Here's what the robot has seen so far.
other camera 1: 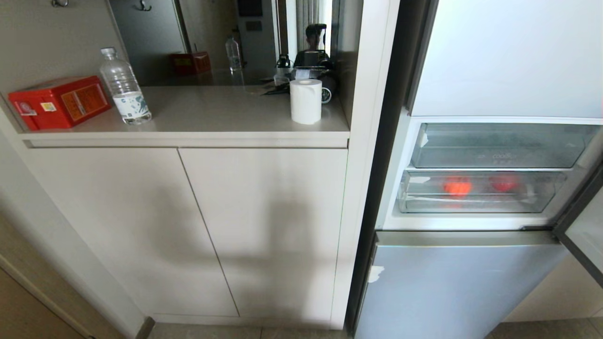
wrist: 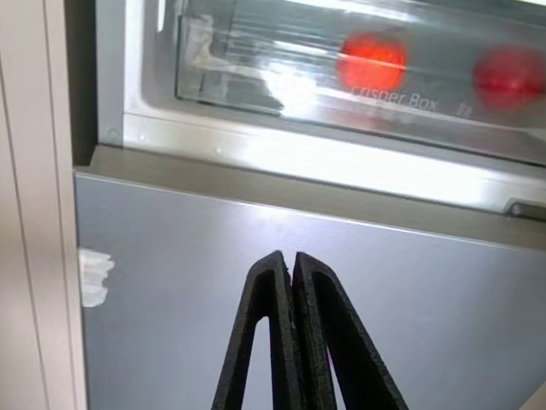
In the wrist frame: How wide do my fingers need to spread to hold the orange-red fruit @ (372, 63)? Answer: 6.8 centimeters
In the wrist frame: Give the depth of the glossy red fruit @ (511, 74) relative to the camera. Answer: 56.7 centimeters
